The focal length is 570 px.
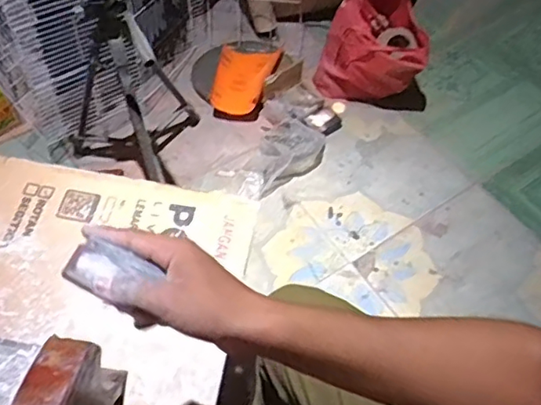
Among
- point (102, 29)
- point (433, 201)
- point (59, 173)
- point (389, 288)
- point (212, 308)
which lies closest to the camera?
point (212, 308)

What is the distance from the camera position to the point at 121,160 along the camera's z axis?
1445 millimetres

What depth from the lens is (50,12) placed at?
46.07 inches

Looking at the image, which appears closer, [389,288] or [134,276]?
[134,276]

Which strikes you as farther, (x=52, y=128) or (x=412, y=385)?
(x=52, y=128)

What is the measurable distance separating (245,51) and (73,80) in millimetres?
534

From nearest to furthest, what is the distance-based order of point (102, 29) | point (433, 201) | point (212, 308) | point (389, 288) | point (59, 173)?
point (212, 308) < point (59, 173) < point (102, 29) < point (389, 288) < point (433, 201)

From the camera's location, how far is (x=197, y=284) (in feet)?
1.43

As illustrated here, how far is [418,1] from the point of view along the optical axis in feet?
5.93

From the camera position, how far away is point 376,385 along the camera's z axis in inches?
17.30

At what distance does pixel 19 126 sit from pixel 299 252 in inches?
30.25

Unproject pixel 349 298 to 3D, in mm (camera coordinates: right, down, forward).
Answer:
(167, 202, 1234)

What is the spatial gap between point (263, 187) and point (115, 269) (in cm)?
95.1

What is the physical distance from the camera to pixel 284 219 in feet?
4.40

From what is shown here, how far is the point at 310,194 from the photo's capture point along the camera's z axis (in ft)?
4.57

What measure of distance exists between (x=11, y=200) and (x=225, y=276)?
534 mm

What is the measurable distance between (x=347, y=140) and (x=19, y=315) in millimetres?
922

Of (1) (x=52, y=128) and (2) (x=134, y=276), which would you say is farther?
(1) (x=52, y=128)

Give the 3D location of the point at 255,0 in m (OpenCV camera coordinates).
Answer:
(-0.041, -0.568, 1.581)

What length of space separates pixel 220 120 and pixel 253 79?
5.89 inches

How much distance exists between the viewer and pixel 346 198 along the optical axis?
1383 mm

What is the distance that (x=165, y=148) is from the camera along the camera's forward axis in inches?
57.57

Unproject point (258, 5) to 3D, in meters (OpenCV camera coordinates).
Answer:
(-0.034, -0.559, 1.594)
